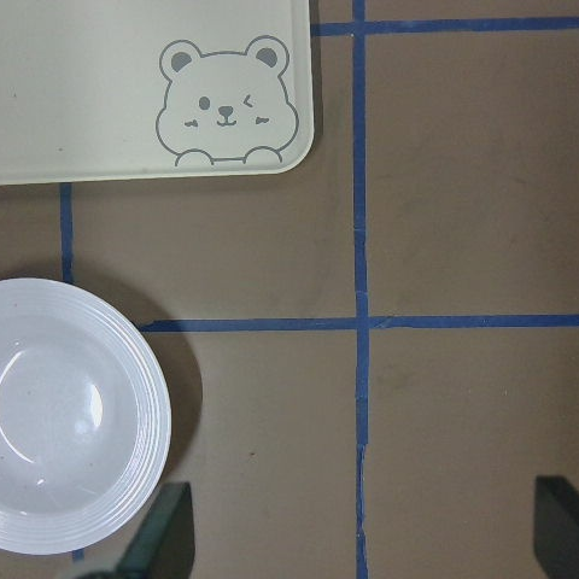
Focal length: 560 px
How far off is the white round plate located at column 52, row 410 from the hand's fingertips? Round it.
0.39 m.
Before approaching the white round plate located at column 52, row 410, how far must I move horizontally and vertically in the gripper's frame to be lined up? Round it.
Left: 0.24 m, down: 0.08 m.
